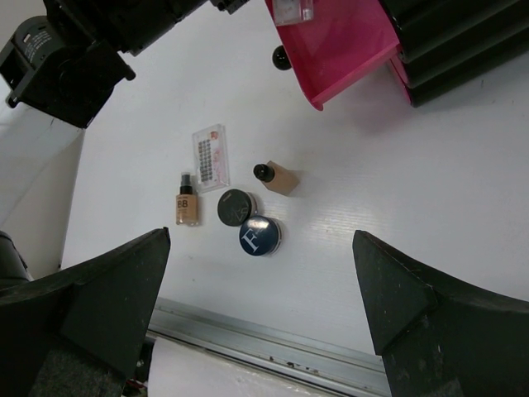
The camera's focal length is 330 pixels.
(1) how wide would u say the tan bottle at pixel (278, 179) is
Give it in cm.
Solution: 3.6 centimetres
